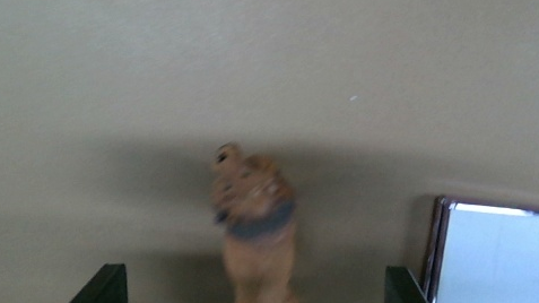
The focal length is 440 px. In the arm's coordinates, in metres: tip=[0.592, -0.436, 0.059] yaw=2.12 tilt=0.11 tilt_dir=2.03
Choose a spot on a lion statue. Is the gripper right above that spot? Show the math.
Lion statue: at (253, 247)
Spot straight below the gripper: (255, 251)
Gap right in the picture ≈ 0.000 m
Gap up in the picture ≈ 0.001 m
Picture right, in the arm's axes = (cos(yaw), sin(yaw)) = (cos(2.12), sin(2.12)) = (-0.522, 0.853)
Picture up, in the arm's axes = (-sin(yaw), cos(yaw)) = (-0.853, -0.522)
Move = gap right × picture right + gap up × picture up = 0.000 × (-0.522, 0.853) + 0.001 × (-0.853, -0.522) = (-0.001, -0.001) m
New position = tip + move = (0.592, -0.436) + (-0.001, -0.001) = (0.591, -0.437) m
Distance to move = √((-0.001)² + (-0.001)²) = 0.001 m
Lined up (within 0.02 m)? 0.001 < 0.02, so yes
